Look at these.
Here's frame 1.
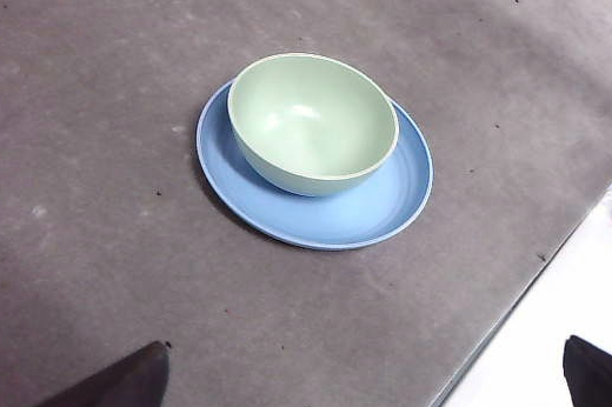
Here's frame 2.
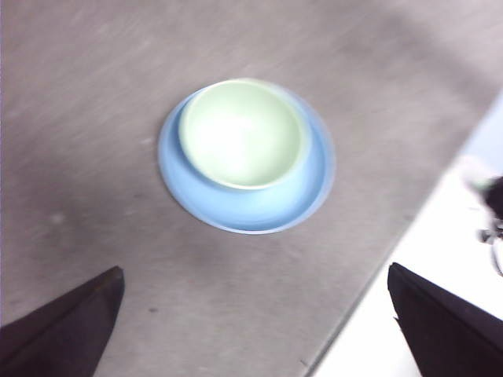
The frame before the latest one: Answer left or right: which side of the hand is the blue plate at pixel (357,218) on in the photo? left
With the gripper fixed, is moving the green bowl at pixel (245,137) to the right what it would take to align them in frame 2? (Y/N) Y
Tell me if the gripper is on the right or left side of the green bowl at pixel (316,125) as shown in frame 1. right
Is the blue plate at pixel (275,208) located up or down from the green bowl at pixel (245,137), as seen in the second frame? down
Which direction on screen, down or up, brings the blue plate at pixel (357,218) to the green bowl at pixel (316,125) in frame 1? up
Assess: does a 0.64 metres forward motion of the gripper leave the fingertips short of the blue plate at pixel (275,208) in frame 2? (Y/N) N
